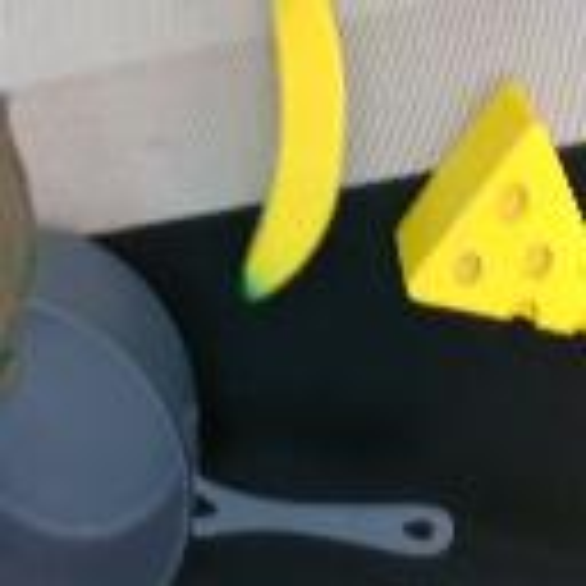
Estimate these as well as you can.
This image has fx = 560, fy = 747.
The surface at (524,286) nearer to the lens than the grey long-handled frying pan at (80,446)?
Yes.
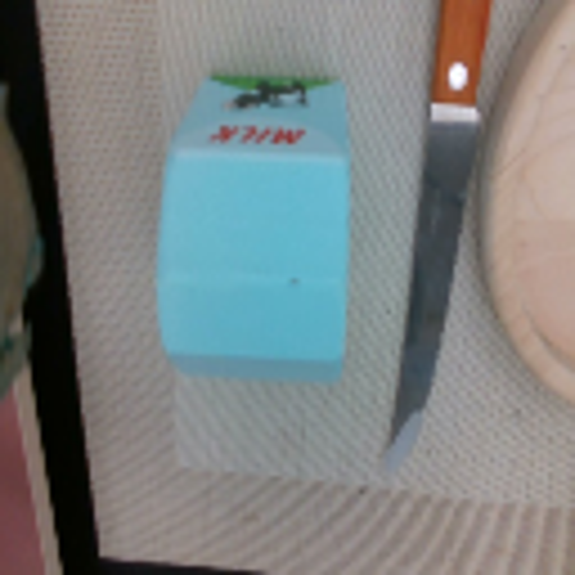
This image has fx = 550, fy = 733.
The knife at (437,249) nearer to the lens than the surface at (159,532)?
Yes.
